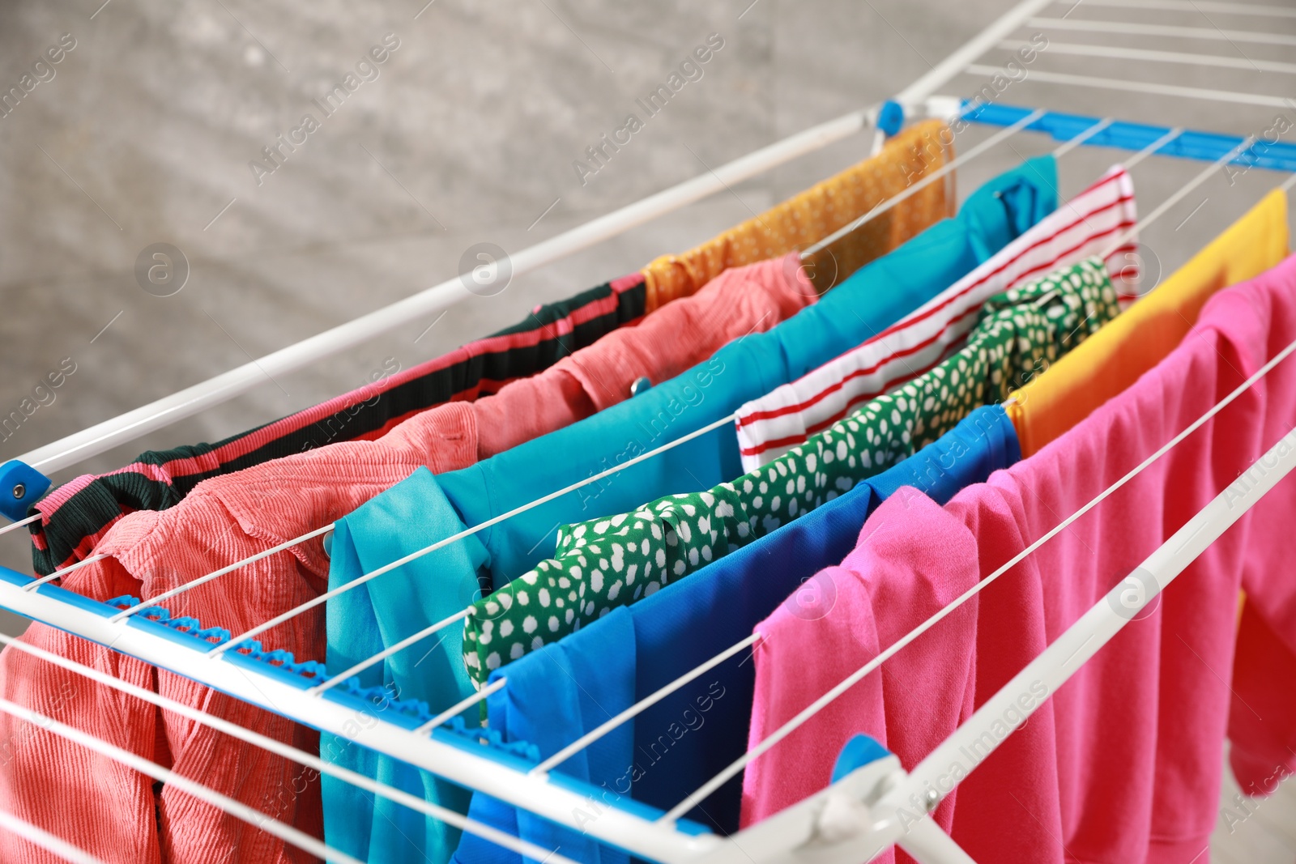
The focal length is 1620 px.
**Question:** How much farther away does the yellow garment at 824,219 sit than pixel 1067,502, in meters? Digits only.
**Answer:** 0.38

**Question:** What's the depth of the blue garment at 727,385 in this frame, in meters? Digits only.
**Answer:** 1.24

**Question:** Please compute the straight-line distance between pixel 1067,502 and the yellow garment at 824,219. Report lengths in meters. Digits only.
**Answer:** 0.48

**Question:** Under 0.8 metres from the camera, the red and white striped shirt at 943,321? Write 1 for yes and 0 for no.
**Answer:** 0

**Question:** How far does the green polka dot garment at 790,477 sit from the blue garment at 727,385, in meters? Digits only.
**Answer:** 0.13

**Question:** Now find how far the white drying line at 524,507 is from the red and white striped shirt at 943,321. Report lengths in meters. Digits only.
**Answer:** 0.44

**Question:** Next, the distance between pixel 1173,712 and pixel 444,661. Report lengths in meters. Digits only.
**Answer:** 0.60

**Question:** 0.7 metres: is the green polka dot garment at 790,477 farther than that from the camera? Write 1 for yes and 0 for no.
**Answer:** 1

